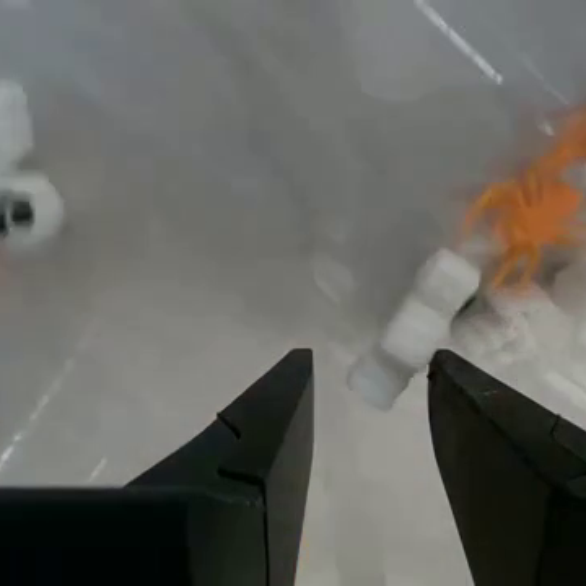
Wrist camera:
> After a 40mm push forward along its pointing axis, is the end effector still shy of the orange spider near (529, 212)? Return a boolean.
false
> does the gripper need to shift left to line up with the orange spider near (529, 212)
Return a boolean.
false
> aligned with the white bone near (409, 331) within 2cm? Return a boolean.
true
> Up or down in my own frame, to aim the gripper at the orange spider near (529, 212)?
up
